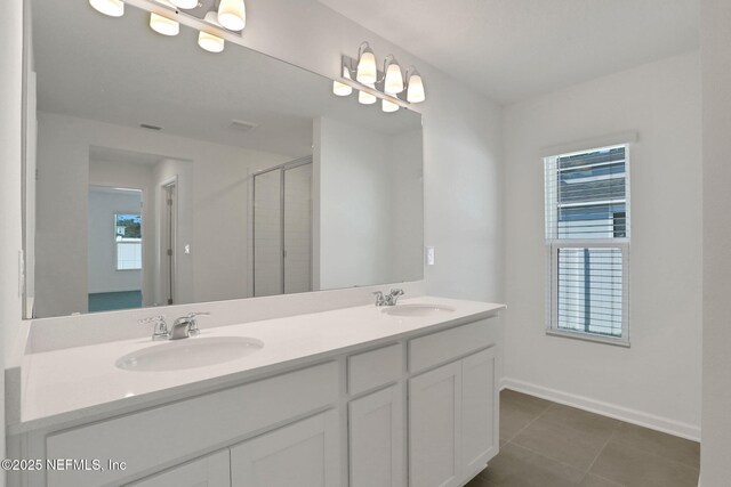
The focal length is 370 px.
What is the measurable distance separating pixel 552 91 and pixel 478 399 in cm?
249

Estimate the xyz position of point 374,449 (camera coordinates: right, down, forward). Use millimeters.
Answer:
(32, 763, 1367)

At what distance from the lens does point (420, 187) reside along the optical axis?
2.48 m

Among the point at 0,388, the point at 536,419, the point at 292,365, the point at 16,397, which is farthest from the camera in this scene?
the point at 536,419

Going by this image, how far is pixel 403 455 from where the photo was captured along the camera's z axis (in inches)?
58.7

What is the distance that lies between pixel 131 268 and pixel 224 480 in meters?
0.85

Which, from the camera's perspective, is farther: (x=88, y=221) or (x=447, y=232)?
(x=447, y=232)

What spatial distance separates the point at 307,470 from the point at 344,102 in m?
1.76

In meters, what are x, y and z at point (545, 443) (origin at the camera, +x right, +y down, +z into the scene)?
(1.13, 1.26, 2.33)

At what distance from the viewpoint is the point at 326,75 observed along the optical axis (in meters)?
1.96

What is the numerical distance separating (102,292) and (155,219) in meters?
0.33

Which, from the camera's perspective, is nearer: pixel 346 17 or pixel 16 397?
pixel 16 397

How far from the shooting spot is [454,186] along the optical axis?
9.05 feet

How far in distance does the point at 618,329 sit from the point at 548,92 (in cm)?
191

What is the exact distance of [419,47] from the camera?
2.36m

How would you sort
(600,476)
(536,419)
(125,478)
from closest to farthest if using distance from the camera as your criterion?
(125,478), (600,476), (536,419)

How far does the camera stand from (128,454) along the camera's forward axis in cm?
83

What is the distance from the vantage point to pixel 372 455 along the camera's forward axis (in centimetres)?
136

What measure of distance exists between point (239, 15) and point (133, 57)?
45 centimetres

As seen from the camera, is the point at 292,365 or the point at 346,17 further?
the point at 346,17

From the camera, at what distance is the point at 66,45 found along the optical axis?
49.0 inches

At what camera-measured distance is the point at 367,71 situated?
204cm

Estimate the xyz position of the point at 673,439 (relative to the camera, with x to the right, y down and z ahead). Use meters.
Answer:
(1.97, 1.26, 2.37)
